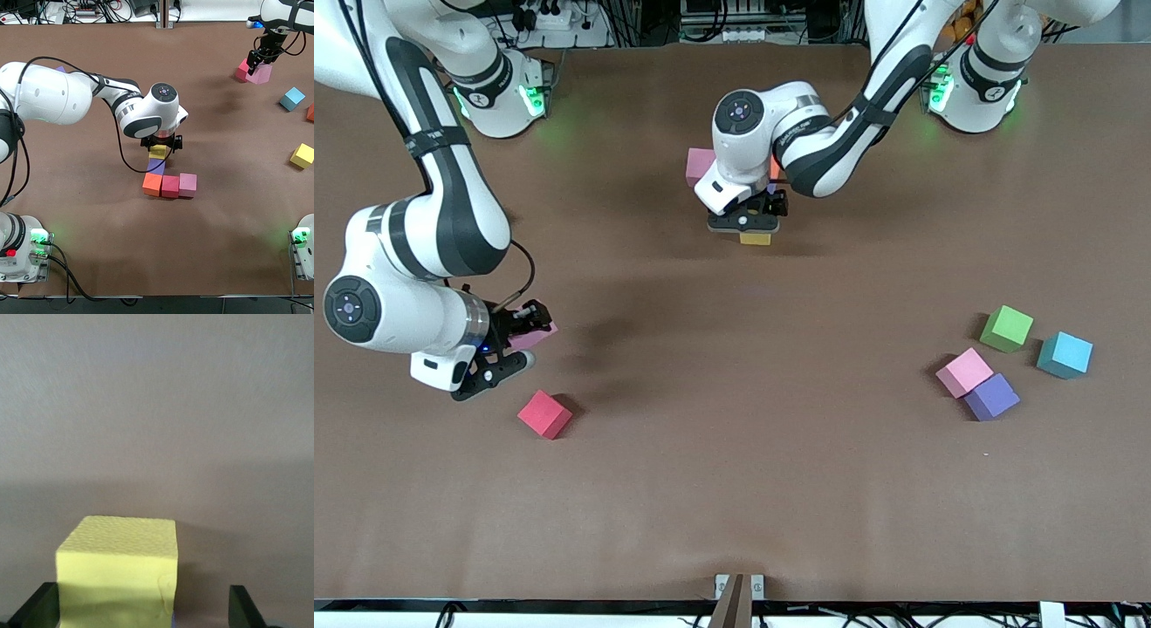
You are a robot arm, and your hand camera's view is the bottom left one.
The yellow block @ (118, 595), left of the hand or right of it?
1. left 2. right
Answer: 1
